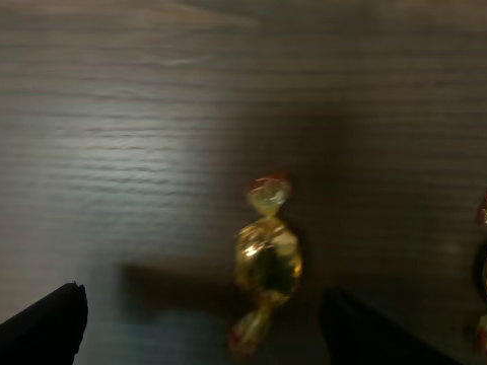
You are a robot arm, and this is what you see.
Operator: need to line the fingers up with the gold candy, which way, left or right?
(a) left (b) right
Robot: (b)
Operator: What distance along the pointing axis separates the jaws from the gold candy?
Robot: 11 millimetres.
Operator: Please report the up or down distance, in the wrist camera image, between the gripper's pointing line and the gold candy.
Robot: Up by 2 millimetres.
